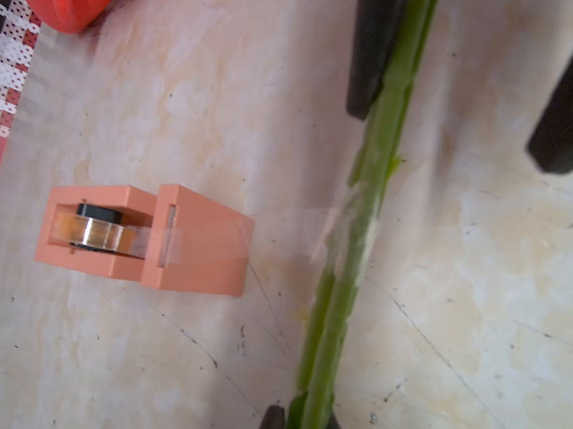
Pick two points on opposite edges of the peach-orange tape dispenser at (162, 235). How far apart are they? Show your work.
Physical span: about 12.2 cm
Edge pixels: (45, 210), (248, 254)
Span in pixels = sqrt((248 - 45)^2 + (254 - 210)^2) = 208 px
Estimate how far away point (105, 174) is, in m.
0.257
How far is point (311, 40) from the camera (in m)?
0.178
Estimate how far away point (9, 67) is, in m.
0.401
